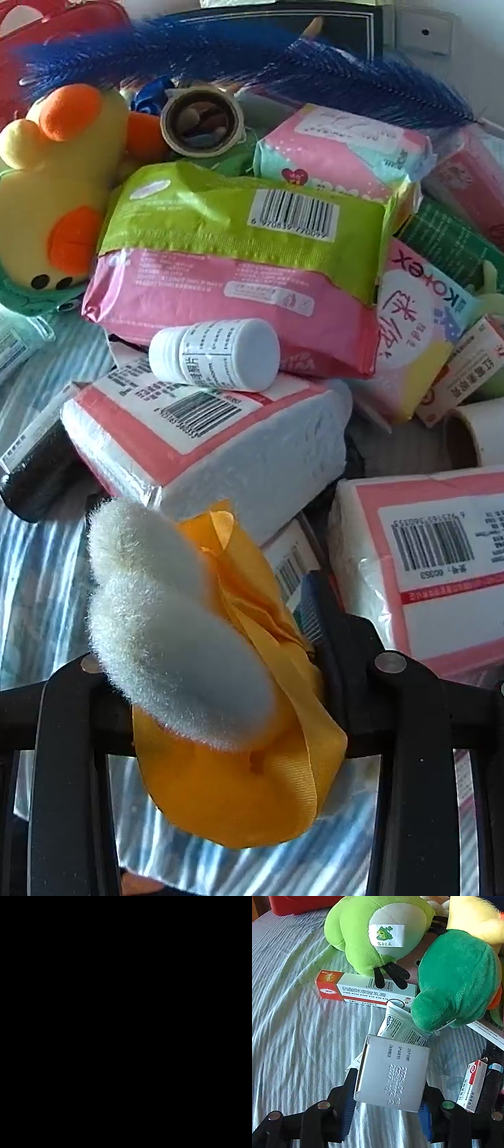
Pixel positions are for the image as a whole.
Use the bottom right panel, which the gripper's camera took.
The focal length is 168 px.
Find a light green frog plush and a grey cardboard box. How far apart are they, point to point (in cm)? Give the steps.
Light green frog plush: pixel (379, 927), depth ≈ 14.7 cm
Grey cardboard box: pixel (394, 1074), depth ≈ 8.2 cm
Gap in the image plane ≈ 12.6 cm
Depth gap = 14.7 − 8.2 = 6.5 cm
Distance = √(gap in the image plane² + depth gap²) = √(12.6² + 6.5²) = 14.2 cm
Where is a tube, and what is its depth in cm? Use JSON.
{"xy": [401, 1026], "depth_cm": 21.1}
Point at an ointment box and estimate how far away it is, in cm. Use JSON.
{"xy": [368, 989], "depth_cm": 21.0}
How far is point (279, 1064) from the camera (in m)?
0.192
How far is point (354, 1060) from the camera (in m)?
0.207
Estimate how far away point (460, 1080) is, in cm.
21.5
